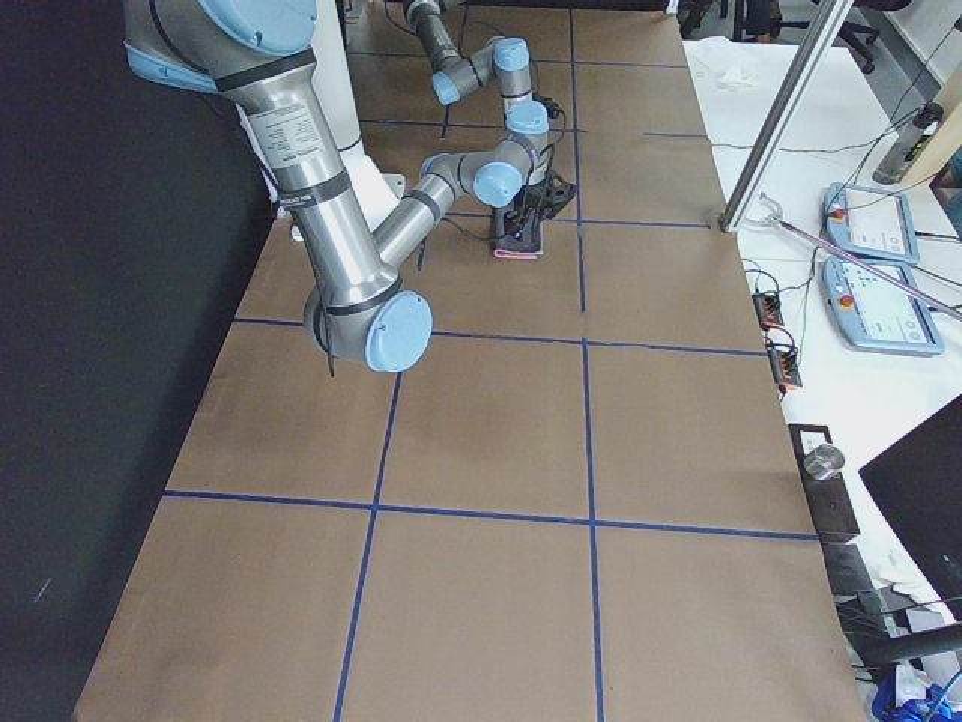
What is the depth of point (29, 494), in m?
0.834
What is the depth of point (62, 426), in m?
0.885
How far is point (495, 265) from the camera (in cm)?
136.9
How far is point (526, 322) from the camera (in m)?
1.265
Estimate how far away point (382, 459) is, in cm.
107.7
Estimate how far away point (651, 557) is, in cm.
97.1
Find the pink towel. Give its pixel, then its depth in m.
(501, 253), 1.390 m
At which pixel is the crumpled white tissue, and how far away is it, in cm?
(732, 80), 203.7 cm
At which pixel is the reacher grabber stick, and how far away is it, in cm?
(776, 218), 159.4 cm
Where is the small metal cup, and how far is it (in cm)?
(822, 462), 108.1 cm
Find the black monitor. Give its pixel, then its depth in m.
(914, 485), 0.890 m
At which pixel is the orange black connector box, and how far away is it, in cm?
(767, 306), 137.8 cm
